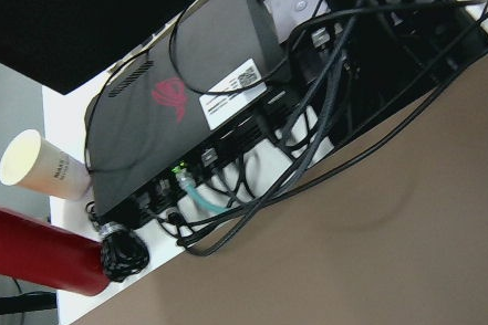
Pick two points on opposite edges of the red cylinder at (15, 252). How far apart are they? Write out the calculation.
Physical span ≈ 6.4 cm
Edge pixels: (8, 276), (27, 217)
Apparent span = sqrt((27 - 8)^2 + (276 - 217)^2) = 62 px
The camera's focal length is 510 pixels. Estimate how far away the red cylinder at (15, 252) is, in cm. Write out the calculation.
Depth = focal length * physical span / apparent span = 510 * 6.4 / 62 = 52.6 cm
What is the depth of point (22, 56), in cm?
47.6
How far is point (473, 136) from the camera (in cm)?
36.3
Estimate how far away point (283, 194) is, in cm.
41.3
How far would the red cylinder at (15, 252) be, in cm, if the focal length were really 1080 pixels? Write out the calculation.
Depth = focal length * physical span / apparent span = 1080 * 6.4 / 62 = 111.5 cm
